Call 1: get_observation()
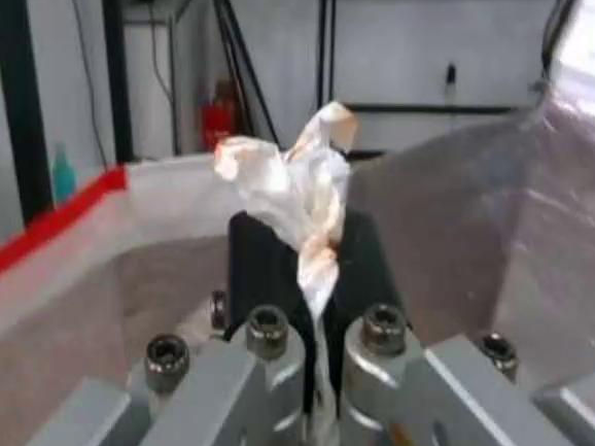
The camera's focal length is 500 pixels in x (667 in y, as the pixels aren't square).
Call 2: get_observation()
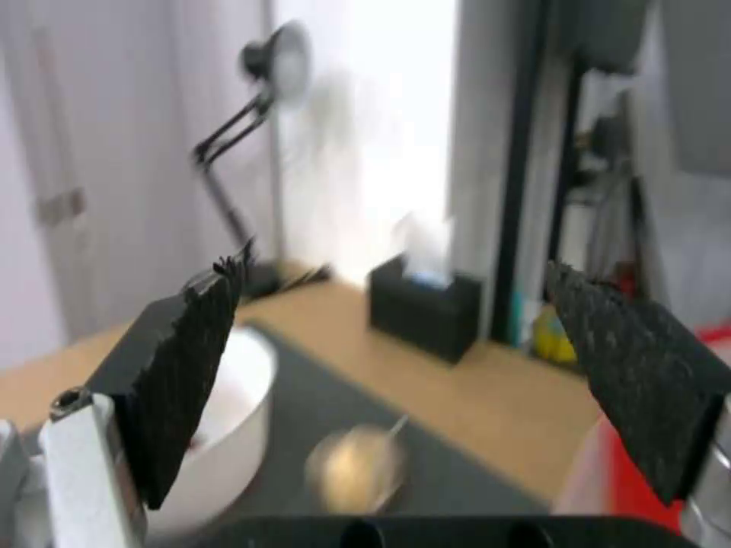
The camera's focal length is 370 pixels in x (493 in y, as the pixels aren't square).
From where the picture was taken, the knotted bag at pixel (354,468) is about 1.4 feet away.
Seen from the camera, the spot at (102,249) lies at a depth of 3.4 feet.
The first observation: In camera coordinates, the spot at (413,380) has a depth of 0.3 feet.
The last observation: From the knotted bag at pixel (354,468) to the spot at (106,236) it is 3.2 feet.
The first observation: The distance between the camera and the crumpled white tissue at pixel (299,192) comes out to 0.4 feet.
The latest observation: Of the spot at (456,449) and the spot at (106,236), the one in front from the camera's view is the spot at (456,449).
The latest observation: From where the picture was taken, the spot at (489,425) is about 1.9 feet away.
